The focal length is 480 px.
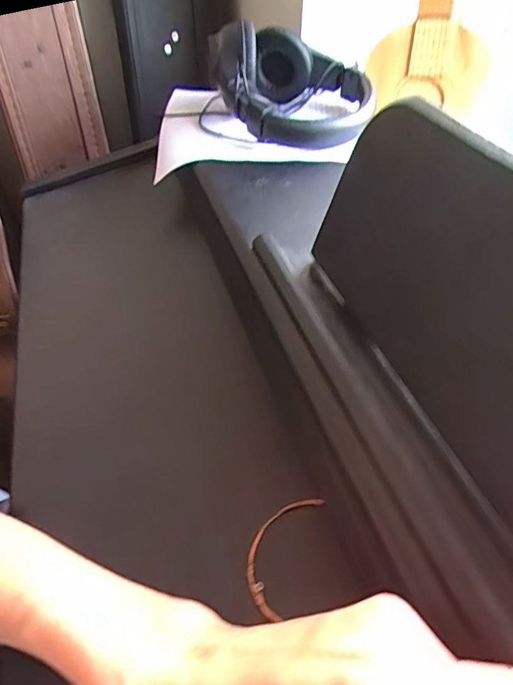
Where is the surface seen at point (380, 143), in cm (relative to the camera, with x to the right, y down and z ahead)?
(8.1, -13.0, 31.5)

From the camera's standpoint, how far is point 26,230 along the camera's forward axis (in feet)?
1.79

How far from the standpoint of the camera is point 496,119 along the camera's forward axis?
60.8 centimetres

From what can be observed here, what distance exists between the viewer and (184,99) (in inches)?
25.08

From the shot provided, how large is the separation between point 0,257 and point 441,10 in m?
0.78

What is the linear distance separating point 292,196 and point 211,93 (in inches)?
10.35

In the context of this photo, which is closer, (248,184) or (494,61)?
(248,184)

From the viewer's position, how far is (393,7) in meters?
0.82

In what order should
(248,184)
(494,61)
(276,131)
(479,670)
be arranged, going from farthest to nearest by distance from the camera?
(494,61), (276,131), (248,184), (479,670)

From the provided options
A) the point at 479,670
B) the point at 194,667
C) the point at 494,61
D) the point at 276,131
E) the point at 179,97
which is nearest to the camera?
the point at 479,670

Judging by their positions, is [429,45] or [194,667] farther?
[429,45]

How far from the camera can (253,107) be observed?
51.2 cm

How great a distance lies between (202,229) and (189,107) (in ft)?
0.69

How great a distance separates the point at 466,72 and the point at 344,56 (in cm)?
31.0

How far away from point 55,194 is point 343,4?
1.721 ft

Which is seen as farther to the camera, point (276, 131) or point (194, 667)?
point (276, 131)

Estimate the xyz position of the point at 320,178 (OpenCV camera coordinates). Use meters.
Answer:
(0.064, -0.164, 0.481)

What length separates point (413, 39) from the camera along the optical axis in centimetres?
59.0

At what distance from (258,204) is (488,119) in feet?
1.19

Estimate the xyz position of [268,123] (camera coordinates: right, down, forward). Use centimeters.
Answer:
(1.3, -23.5, 51.8)

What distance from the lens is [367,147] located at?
31.9 cm

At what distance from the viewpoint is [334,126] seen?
1.649 ft

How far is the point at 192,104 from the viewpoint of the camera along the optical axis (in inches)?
24.39
